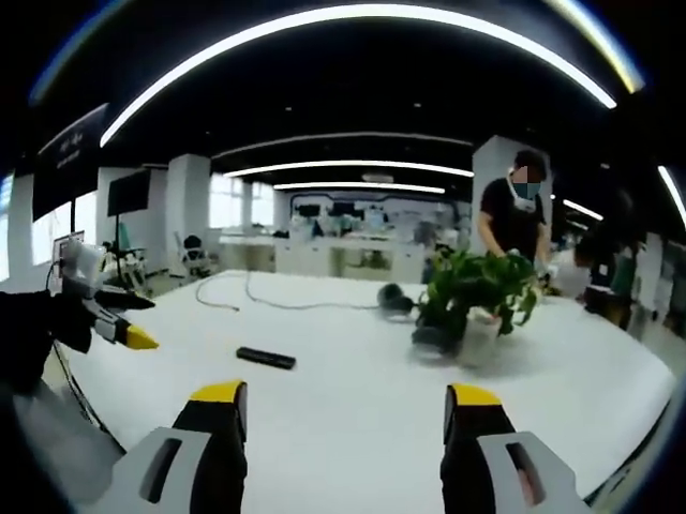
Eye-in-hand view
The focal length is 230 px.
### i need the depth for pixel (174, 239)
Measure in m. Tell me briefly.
The camera is separated from pixel (174, 239) by 3.132m.

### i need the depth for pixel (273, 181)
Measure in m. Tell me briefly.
The camera is separated from pixel (273, 181) by 4.326m.

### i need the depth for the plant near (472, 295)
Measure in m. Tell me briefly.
The camera is separated from the plant near (472, 295) by 0.480m.

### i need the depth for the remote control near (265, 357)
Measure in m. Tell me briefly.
The camera is separated from the remote control near (265, 357) by 0.471m.

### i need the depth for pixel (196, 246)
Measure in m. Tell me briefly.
The camera is separated from pixel (196, 246) by 2.883m.

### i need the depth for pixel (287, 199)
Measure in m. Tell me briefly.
The camera is separated from pixel (287, 199) by 4.295m.

